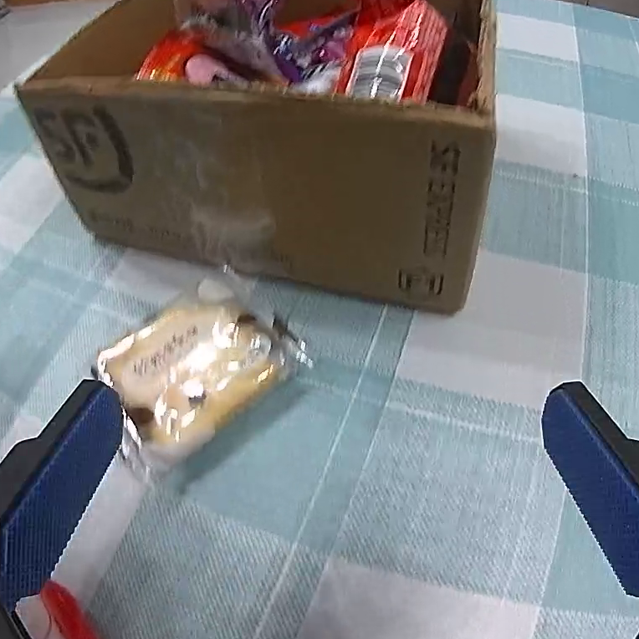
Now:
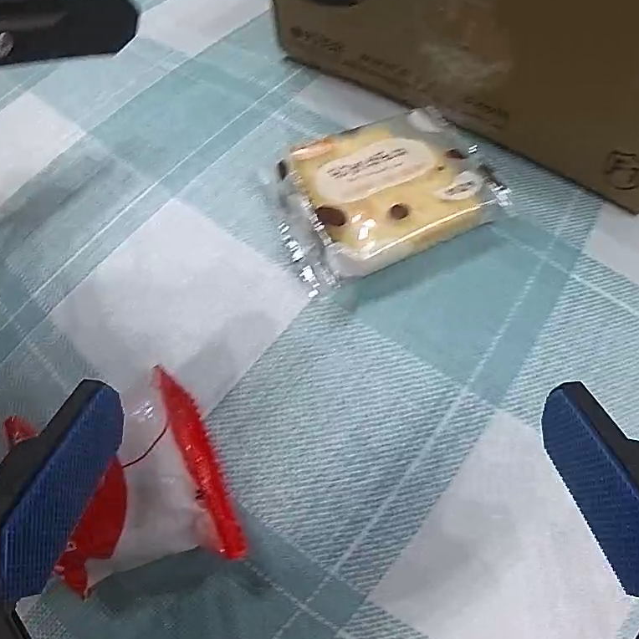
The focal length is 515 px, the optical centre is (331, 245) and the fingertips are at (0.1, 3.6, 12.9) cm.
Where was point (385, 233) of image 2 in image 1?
[189, 421]
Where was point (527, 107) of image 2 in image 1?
[305, 250]
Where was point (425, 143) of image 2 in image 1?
[215, 315]
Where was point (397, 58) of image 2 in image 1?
[179, 227]
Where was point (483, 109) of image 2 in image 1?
[269, 259]
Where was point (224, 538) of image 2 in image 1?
out of view
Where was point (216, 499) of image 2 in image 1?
out of view
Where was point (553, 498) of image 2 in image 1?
[401, 623]
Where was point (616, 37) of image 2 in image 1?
[359, 170]
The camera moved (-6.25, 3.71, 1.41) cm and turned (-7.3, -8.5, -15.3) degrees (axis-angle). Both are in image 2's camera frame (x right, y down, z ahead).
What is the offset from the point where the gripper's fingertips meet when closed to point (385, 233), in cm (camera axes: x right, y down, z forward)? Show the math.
In image 1: (189, 421)
Lens distortion: too large to triangulate
Estimated depth ≈ 19.6 cm
Right of the camera = (x − centre x) × depth ÷ focal length = (385 − 331) × 19.6 ÷ 515 = 2.1 cm
Down from the camera = (y − centre y) × depth ÷ focal length = (233 − 245) × 19.6 ÷ 515 = -0.5 cm
Offset = (right, down, depth) − fingertips = (2.1, -0.5, 19.6) − (0.1, 3.6, 12.9) = (2.0, -4.1, 6.7) cm
Would the fingertips close on that exact spot? no
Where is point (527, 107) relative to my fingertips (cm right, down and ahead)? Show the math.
In image 1: (305, 250)
Lens distortion: too large to triangulate
Estimated depth ≈ 21.6 cm
Right of the camera ≈ 8.9 cm
Down from the camera ≈ -6.3 cm
Offset = (right, down, depth) − fingertips = (8.9, -6.3, 21.6) − (0.1, 3.6, 12.9) = (8.8, -9.9, 8.7) cm
Would the fingertips close on that exact spot? no
